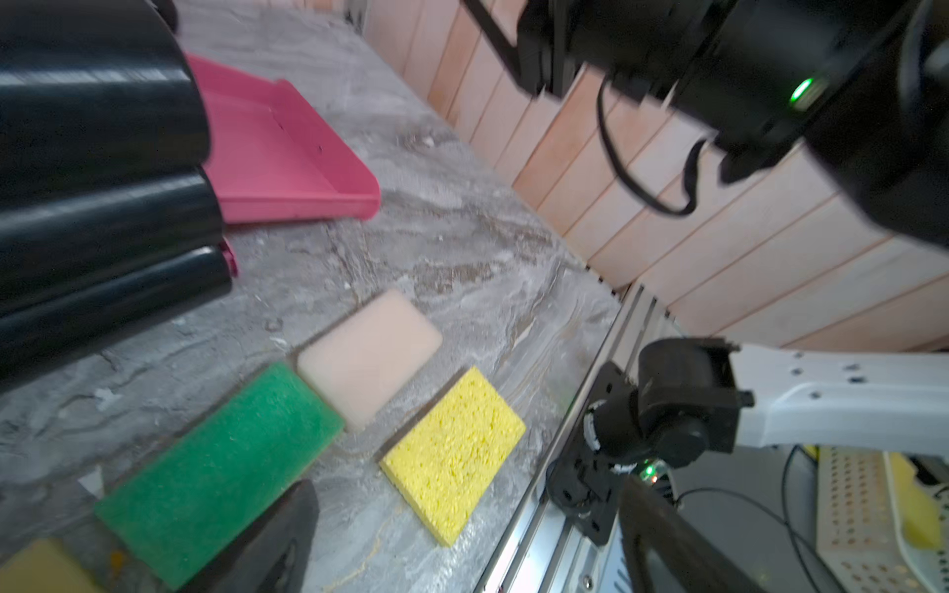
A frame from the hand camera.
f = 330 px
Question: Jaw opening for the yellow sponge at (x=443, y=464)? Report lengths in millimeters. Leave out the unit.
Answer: 75

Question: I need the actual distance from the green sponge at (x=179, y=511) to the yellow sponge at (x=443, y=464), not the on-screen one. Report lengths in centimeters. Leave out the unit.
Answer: 16.4

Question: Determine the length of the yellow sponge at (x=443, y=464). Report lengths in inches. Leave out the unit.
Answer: 4.7

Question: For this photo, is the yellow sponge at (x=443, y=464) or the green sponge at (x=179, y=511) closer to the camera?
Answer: green sponge

